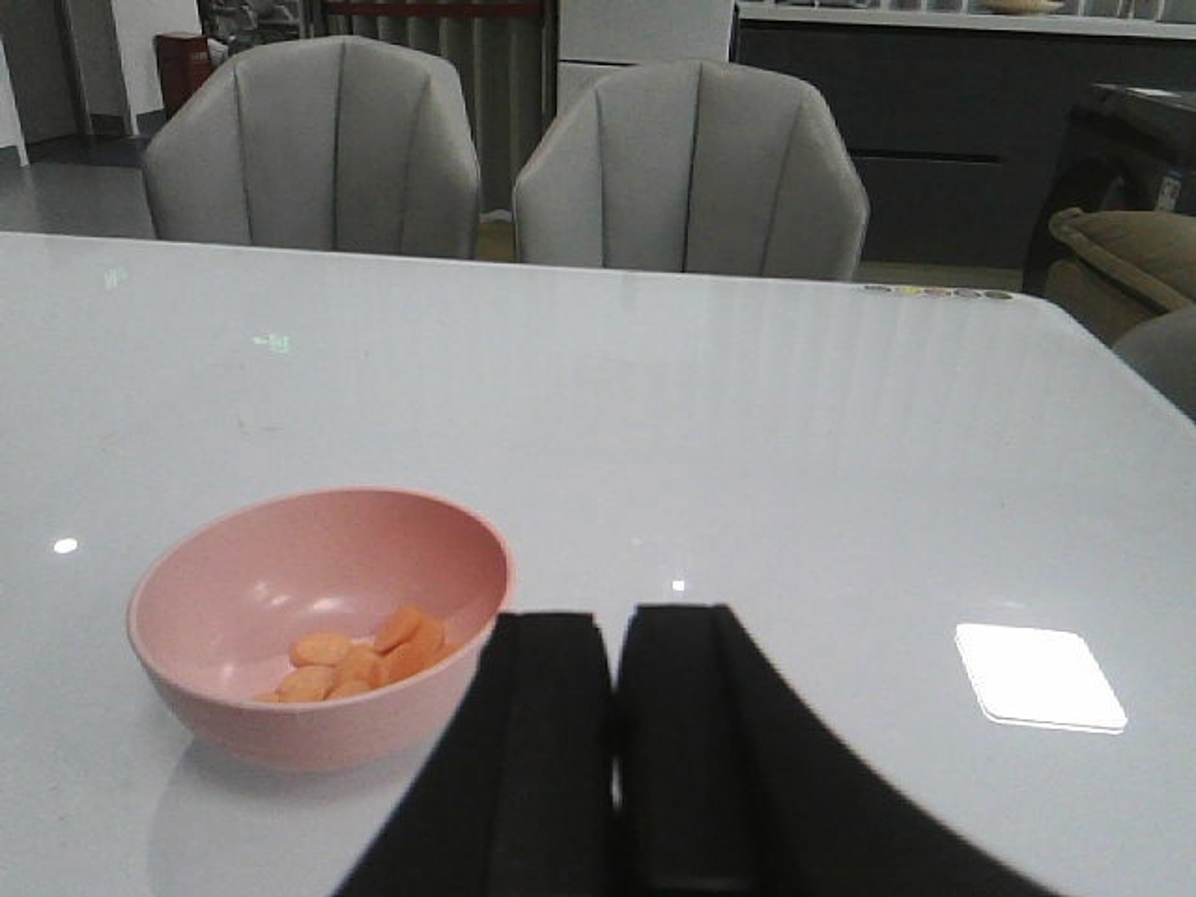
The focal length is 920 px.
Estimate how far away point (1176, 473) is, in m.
0.570
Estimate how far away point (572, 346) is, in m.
0.721
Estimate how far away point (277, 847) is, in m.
0.301
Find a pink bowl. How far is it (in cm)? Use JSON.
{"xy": [288, 569], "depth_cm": 38.6}
